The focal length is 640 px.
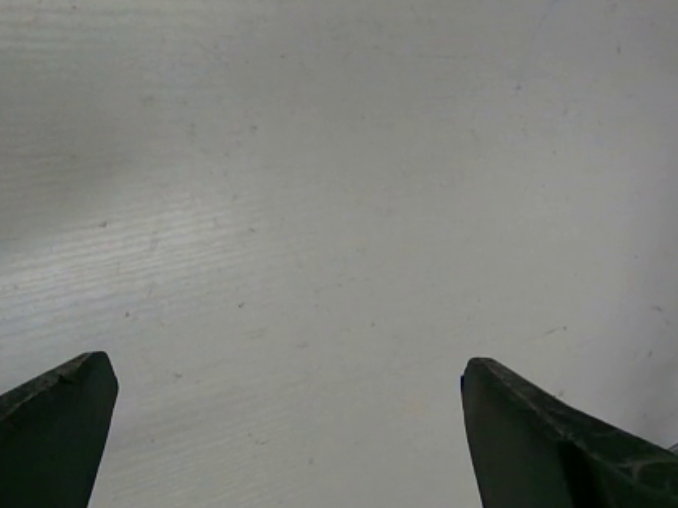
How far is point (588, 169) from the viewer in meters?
0.365

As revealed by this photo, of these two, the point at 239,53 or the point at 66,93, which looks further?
the point at 239,53

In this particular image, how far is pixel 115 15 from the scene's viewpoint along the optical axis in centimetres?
20.2

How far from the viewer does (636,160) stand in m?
0.390

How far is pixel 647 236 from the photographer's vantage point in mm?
421

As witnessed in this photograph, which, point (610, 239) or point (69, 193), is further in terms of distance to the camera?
point (610, 239)

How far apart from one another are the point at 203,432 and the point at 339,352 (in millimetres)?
71

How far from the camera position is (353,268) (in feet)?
0.935

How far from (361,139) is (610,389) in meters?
0.290

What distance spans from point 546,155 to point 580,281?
0.091 metres

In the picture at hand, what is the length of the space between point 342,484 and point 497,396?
21.6cm

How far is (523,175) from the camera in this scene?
1.097ft

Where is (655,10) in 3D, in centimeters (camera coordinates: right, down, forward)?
(17.1, -13.1, 36.2)

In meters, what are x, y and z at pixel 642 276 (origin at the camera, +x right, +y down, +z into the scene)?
(0.200, 0.016, 0.431)

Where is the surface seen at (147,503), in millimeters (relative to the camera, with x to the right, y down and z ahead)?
(-79, 103, 254)

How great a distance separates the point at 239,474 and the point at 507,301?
17.2cm

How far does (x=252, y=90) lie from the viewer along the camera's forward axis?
23.6 cm

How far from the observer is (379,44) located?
0.263m

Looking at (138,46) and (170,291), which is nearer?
(138,46)

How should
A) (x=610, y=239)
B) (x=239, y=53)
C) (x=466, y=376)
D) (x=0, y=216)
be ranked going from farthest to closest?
1. (x=610, y=239)
2. (x=239, y=53)
3. (x=0, y=216)
4. (x=466, y=376)

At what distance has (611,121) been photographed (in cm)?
36.5

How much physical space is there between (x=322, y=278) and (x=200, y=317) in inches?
2.26

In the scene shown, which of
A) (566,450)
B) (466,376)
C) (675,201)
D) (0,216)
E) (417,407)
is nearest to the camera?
(566,450)
